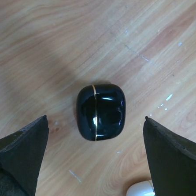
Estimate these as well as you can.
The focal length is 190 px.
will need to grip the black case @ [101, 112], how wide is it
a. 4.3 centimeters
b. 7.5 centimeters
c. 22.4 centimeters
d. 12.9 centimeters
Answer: a
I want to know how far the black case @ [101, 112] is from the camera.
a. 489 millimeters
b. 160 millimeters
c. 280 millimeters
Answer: b
